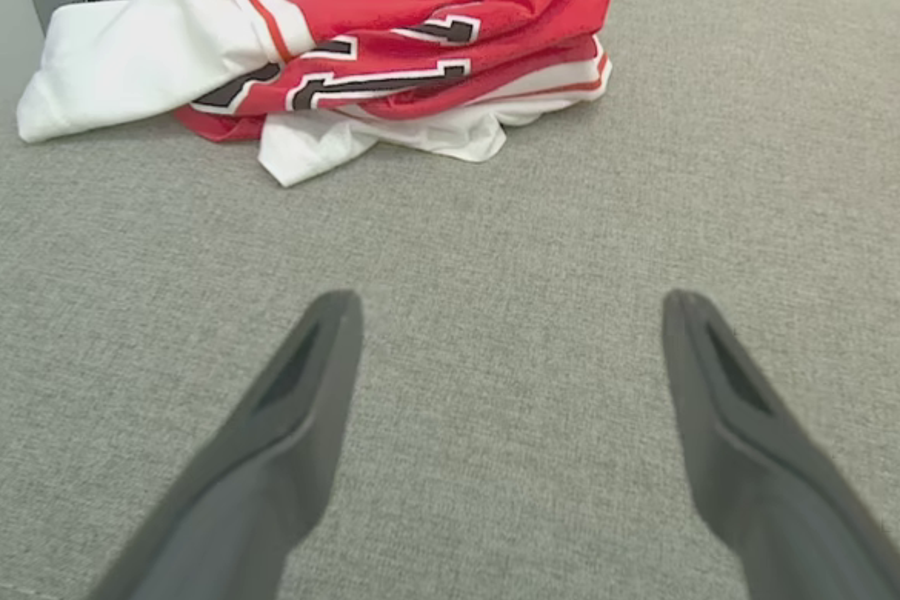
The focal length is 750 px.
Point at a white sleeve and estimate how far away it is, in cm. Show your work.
Position in the image: (142, 50)
Edges: (19, 100), (242, 3)
Span in the image = √((242 - 19)² + (100 - 3)²) = 243 px
Real span ≈ 9.4 cm
Distance = focal length · real span / span in the image = 750 · 9.4 / 243 = 29.0 cm
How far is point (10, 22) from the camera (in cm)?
73.6
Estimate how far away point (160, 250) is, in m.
0.24
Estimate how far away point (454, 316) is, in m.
0.23
